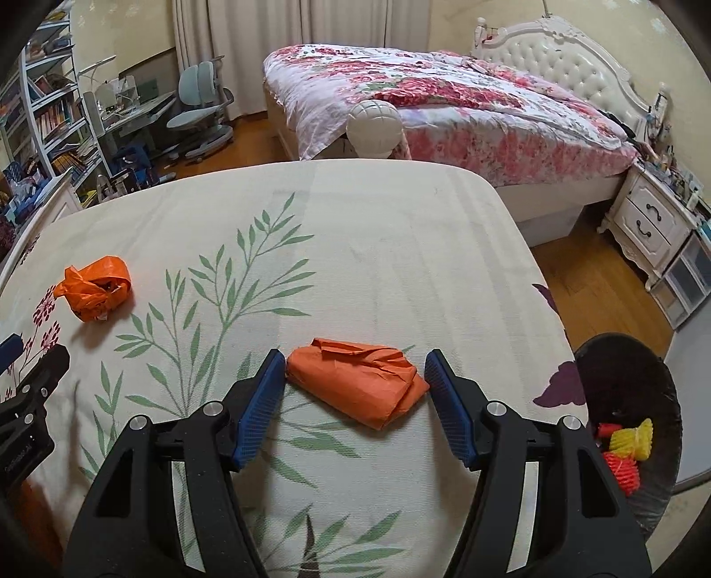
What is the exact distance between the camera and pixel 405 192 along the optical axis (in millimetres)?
210

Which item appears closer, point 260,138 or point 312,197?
point 312,197

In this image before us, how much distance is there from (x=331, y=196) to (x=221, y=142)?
2155 millimetres

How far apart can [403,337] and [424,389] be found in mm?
34

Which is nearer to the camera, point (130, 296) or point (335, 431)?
point (335, 431)

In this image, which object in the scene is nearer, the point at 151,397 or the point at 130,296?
the point at 151,397

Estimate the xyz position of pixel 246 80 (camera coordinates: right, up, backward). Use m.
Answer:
(-1.019, 1.915, -1.860)

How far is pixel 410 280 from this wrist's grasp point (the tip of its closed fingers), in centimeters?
5.6

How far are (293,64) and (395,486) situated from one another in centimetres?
134.7

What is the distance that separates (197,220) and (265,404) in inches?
6.75

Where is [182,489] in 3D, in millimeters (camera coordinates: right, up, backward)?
(-78, -90, -79)

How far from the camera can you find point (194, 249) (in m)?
0.171

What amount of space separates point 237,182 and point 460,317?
219 millimetres

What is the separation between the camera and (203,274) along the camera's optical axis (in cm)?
15.5

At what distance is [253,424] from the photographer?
0.072m

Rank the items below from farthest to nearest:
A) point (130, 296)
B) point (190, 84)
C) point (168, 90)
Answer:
point (168, 90) → point (190, 84) → point (130, 296)

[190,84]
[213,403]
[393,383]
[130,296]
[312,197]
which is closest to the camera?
[213,403]

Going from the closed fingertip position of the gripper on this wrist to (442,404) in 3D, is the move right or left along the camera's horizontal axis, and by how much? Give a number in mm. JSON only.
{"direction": "right", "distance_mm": 30}

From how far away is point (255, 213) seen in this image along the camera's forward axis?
192 mm

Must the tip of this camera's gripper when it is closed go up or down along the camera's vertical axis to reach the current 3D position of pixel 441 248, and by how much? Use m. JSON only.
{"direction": "up", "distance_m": 0.061}

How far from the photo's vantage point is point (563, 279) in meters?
0.974

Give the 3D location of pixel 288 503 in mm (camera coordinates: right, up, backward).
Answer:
(-28, -87, -83)

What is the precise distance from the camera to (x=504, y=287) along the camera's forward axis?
15.3cm

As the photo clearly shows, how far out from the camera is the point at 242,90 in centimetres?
192.8

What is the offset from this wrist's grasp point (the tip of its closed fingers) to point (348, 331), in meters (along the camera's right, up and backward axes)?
(-0.005, 0.015, -0.004)

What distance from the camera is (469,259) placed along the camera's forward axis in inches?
6.51

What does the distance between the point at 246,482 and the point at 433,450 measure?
3.14 inches
